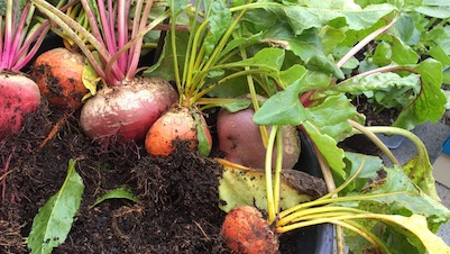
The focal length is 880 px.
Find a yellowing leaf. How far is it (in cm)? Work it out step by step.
Location: (256, 192)
Endpoints: (219, 188), (324, 188)
Span in pixels = 324 - 219 = 105 px
Real span ≈ 8.8 cm
Depth = focal length · real span / span in pixels = 880 · 8.8 / 105 = 73.8 cm
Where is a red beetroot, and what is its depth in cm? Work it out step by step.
Location: (127, 109)
Endpoints: (81, 126), (174, 90)
Span in pixels = √((174 - 81)² + (126 - 90)²) = 100 px
Real span ≈ 8.6 cm
Depth = focal length · real span / span in pixels = 880 · 8.6 / 100 = 75.7 cm
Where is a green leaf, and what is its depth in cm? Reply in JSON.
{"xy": [55, 217], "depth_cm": 72.5}
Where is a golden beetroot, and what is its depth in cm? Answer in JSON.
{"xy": [249, 235], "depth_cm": 68.8}
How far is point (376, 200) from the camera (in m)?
0.711
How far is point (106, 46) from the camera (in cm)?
78.1
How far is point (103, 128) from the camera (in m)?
0.759
